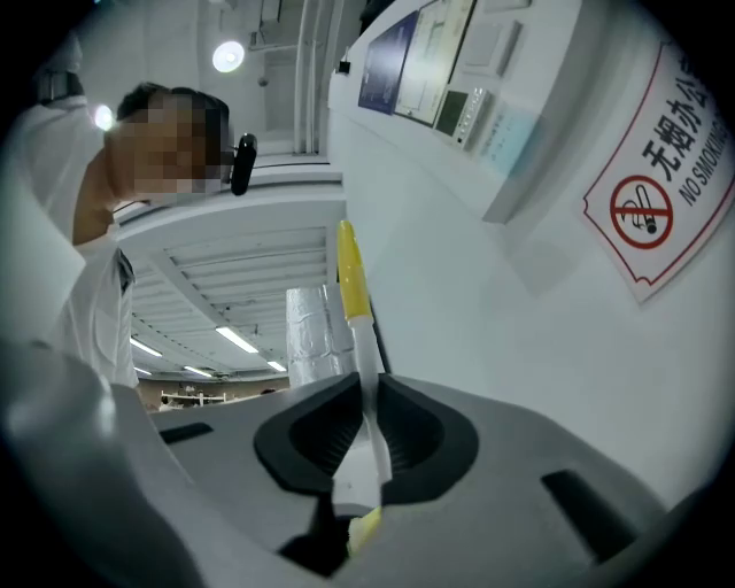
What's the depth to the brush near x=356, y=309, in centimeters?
The brush near x=356, y=309 sits about 10 centimeters away.

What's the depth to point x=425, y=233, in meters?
Somewhere near 0.39 meters.

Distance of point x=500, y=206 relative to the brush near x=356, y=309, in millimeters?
That's roughly 221 millimeters.

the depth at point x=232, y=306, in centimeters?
Estimated at 217 centimeters.

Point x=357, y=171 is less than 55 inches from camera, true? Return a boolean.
True

